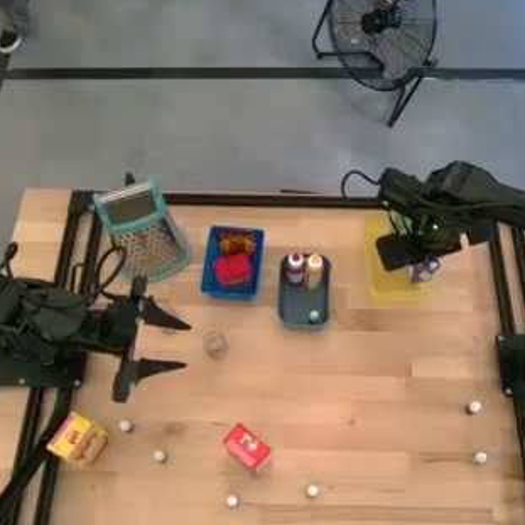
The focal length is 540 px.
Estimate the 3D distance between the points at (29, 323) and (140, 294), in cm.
15.3
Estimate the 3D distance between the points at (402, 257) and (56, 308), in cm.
54.3
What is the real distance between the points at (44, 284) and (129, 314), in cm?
12.5
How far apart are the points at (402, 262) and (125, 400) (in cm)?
49.3
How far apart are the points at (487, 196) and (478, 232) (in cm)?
18.9
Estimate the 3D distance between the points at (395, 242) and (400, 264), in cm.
3.9
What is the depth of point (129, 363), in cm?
75.0
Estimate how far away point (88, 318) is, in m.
0.750
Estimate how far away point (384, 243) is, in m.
0.916
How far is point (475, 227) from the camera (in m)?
0.907
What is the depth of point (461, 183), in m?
0.739
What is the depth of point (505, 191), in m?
0.725
